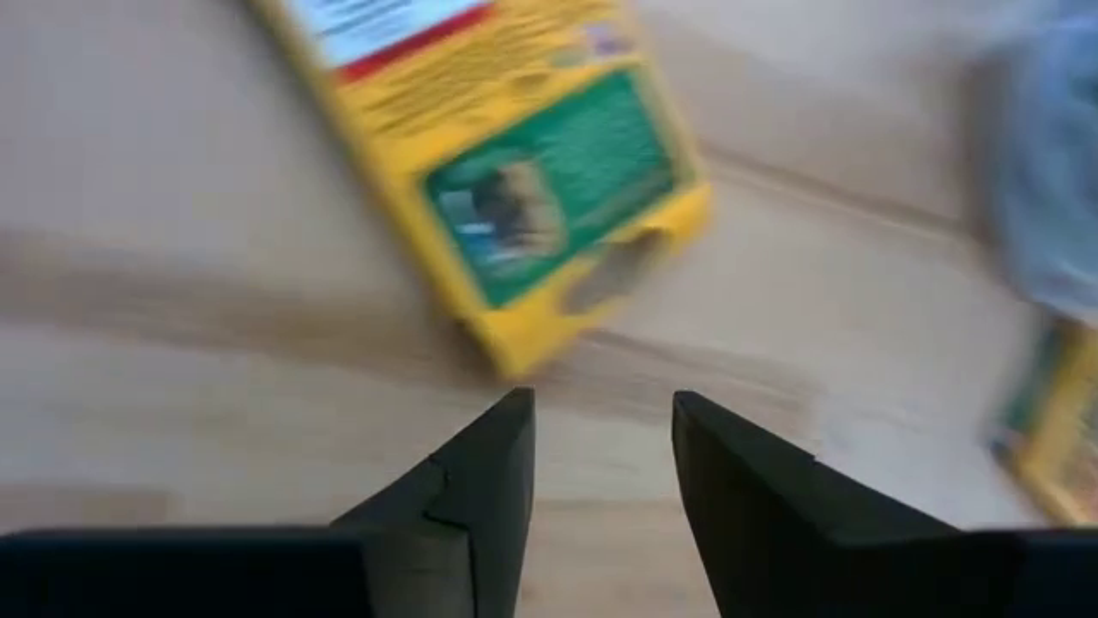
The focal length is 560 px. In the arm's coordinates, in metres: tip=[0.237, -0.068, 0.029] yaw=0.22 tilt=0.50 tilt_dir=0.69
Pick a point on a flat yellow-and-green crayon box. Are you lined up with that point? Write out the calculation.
Flat yellow-and-green crayon box: at (513, 163)
Going straight down, the gripper lands at: (535, 374)
Error right in the image ≈ -0.008 m
Error up in the image ≈ 0.050 m
Image right, in the arm's axes = (cos(yaw), sin(yaw)) = (cos(0.22), sin(0.22)) = (0.976, 0.218)
Image up, in the arm's axes = (-sin(yaw), cos(yaw)) = (-0.218, 0.976)
Move = error right × image right + error up × image up = -0.008 × (0.976, 0.218) + 0.050 × (-0.218, 0.976) = (-0.019, 0.047) m
Target = tip + move = (0.237, -0.068) + (-0.019, 0.047) = (0.218, -0.021) m
Distance to move = √((-0.019)² + 0.047²) = 0.051 m
Lined up (within 0.02 m)? 0.051 ≥ 0.02, so no
